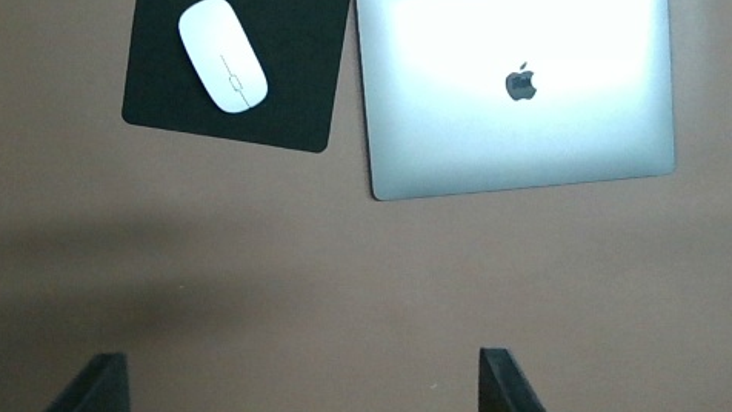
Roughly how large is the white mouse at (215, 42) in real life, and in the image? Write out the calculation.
Real span ~ 11.1 cm
Endpoints: (197, 3), (247, 108)
Span in pixels = sqrt((247 - 197)**2 + (108 - 3)**2) = 116 px
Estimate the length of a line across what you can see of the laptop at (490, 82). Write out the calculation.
Real span ~ 30.3 cm
Endpoints: (365, 93), (670, 67)
Span in pixels = sqrt((670 - 365)**2 + (93 - 67)**2) = 306 px
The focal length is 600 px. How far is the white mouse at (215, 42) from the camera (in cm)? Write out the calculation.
Depth = focal length * real span / span in pixels = 600 * 11.1 / 116 = 57.4 cm
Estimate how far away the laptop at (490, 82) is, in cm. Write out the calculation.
Depth = focal length * real span / span in pixels = 600 * 30.3 / 306 = 59.4 cm
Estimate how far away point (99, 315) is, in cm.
60.8
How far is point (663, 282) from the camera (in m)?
0.607
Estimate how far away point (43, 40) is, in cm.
58.5
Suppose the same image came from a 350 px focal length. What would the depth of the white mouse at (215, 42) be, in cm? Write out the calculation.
Depth = focal length * real span / span in pixels = 350 * 11.1 / 116 = 33.5 cm
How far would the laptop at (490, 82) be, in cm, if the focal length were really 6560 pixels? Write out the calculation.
Depth = focal length * real span / span in pixels = 6560 * 30.3 / 306 = 649.6 cm
